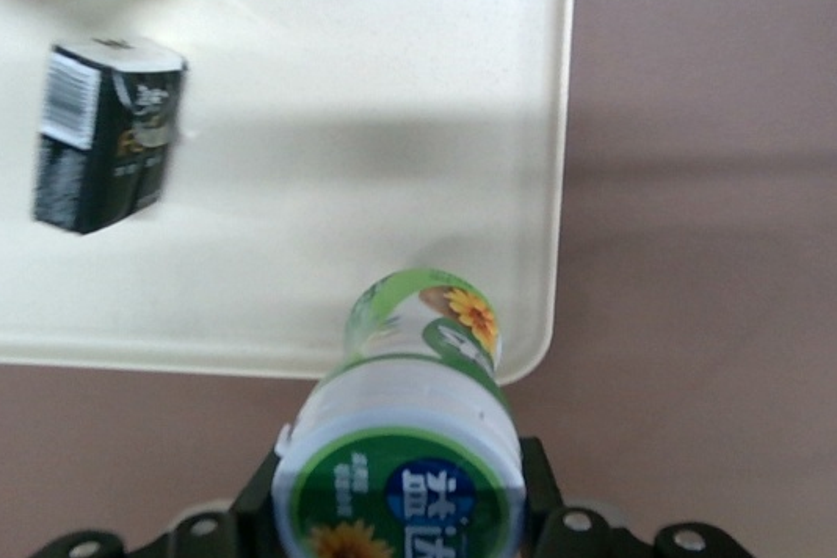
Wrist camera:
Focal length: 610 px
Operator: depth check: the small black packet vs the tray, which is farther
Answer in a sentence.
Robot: Checking the small black packet against the tray, the farther from the camera turns out to be the tray.
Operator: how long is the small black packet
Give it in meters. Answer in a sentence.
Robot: Based on the photo, the length of the small black packet is estimated at 0.078 meters.
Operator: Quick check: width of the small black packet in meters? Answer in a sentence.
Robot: The span of the small black packet from edge to edge is 0.052 meters.
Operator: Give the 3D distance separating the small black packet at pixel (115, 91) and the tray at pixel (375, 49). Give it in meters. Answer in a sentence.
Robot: distance from the small black packet at pixel (115, 91) to the tray at pixel (375, 49) is roughly 0.104 meters
